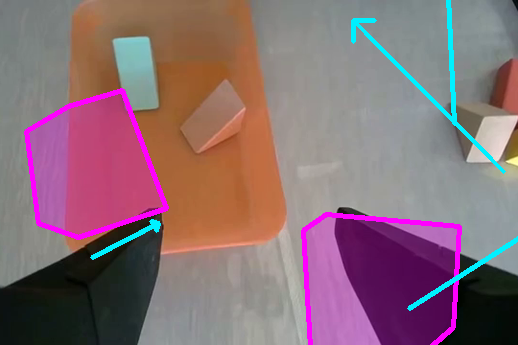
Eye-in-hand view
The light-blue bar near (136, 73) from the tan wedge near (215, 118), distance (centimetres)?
About 7.4 cm
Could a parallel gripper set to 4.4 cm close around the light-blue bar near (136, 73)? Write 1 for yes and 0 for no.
1
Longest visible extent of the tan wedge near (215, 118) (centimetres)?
About 5.4 cm
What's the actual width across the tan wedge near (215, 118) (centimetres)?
About 3.8 cm
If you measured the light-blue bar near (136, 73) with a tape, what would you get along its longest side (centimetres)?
About 5.9 cm
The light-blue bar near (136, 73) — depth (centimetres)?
About 25.1 cm
